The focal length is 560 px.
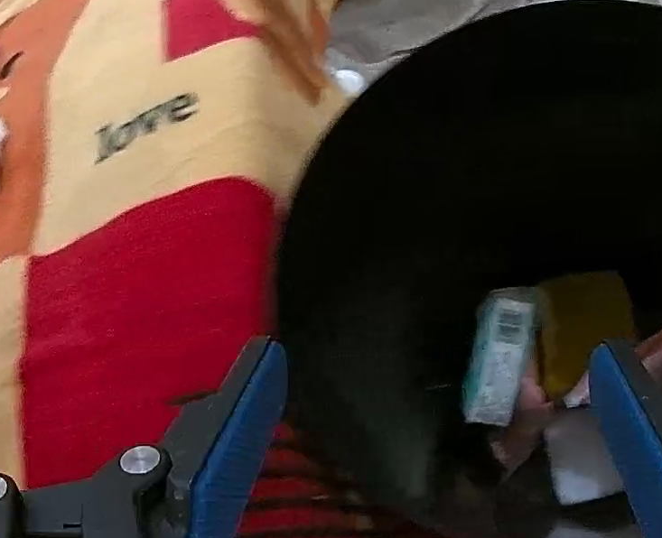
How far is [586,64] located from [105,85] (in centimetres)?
23.8

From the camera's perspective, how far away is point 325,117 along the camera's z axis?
0.283 metres

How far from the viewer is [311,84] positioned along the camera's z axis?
28.8 cm

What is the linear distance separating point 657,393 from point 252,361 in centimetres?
7.7

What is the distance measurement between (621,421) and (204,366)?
4.75 inches

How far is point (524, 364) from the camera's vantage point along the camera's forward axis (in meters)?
0.301

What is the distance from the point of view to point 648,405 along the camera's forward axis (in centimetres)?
8.2

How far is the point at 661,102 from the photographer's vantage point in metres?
0.191

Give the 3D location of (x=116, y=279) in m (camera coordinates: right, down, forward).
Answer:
(-0.080, 0.005, 0.198)

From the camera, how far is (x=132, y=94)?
9.95 inches

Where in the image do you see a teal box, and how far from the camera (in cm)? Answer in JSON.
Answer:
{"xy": [498, 356], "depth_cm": 30.1}

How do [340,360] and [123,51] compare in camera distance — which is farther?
[123,51]

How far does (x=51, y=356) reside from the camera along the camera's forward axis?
19.0 cm

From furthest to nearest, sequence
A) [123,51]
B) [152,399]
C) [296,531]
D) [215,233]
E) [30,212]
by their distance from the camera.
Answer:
[123,51] → [30,212] → [215,233] → [152,399] → [296,531]

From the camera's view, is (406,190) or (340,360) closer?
(340,360)

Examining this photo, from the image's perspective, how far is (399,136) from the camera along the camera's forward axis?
0.729 ft

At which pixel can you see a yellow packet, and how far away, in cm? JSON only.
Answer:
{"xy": [582, 319], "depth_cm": 31.3}

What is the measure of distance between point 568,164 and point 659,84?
6.3 cm

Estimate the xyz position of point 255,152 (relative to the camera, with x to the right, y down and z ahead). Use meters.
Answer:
(-0.030, -0.045, 0.214)
